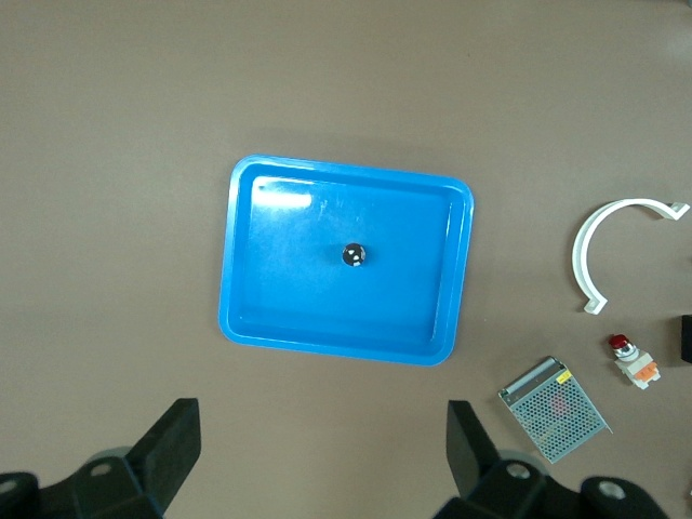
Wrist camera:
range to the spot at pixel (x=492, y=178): 59.7 cm
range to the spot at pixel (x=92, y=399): 62.3 cm
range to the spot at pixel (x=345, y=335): 61.3 cm
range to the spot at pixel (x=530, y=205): 60.1 cm
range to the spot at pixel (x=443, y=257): 60.3 cm
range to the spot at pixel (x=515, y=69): 58.3 cm
